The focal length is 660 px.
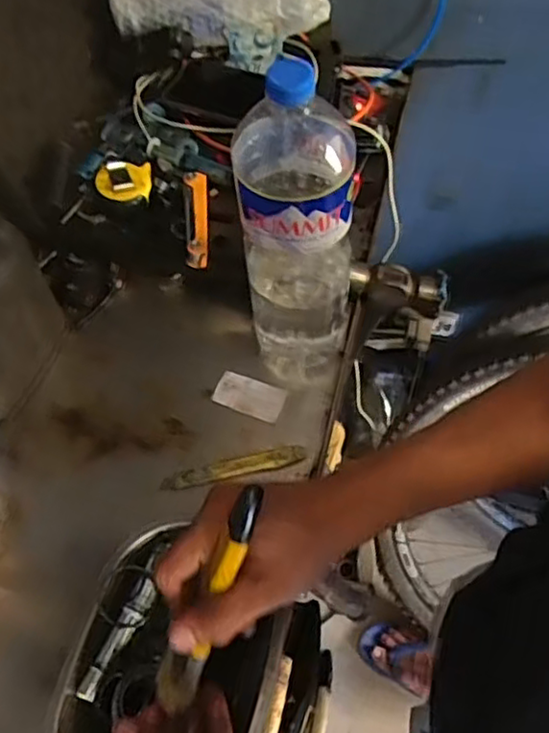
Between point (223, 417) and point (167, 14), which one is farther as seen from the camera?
point (167, 14)

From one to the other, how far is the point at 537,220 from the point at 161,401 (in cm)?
70.4

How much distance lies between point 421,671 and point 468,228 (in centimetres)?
81.3

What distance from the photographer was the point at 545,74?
84.1 centimetres

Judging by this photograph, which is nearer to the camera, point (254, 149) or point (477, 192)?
point (254, 149)

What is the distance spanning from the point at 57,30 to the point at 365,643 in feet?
3.796

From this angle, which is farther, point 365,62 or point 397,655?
point 397,655

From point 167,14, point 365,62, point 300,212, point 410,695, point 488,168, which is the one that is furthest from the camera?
point 410,695

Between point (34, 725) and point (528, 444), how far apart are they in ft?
1.414

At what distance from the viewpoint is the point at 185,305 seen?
704 millimetres

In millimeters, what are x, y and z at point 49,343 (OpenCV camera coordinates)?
(-223, -23, 652)

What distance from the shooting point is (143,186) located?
687mm

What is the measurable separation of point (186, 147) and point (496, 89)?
44.3 cm

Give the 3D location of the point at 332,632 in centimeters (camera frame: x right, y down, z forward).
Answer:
(11.3, 51.8, 132.1)

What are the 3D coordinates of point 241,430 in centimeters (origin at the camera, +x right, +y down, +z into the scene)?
(-3.1, 6.0, 62.8)

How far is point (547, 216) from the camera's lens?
1.025m

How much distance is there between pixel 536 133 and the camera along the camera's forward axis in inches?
36.65

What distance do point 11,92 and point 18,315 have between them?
252mm

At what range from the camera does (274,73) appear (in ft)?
1.343

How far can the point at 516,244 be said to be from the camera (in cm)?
108.6

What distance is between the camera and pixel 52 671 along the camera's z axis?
55.2cm

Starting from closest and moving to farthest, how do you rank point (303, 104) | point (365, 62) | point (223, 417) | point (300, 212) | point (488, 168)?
point (303, 104), point (300, 212), point (223, 417), point (365, 62), point (488, 168)

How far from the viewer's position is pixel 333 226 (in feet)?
1.563
